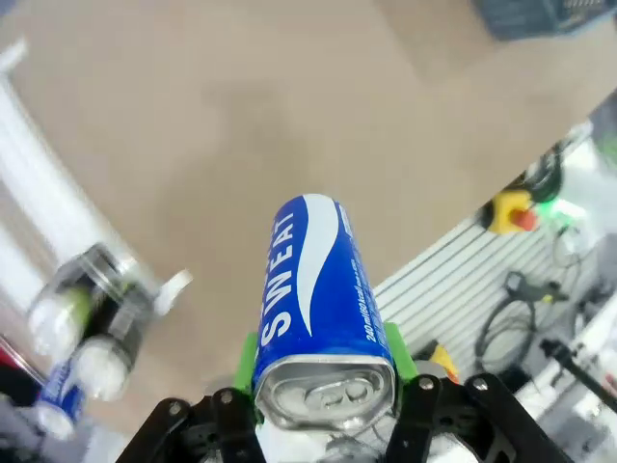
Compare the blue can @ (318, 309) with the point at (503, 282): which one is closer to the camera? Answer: blue can @ (318, 309)
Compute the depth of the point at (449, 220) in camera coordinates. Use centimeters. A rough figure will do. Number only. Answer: 44
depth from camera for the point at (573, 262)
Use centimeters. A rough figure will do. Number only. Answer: 71
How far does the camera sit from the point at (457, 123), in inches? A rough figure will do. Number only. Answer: 16
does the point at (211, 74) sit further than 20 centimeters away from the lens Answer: yes
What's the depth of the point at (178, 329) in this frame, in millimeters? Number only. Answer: 405
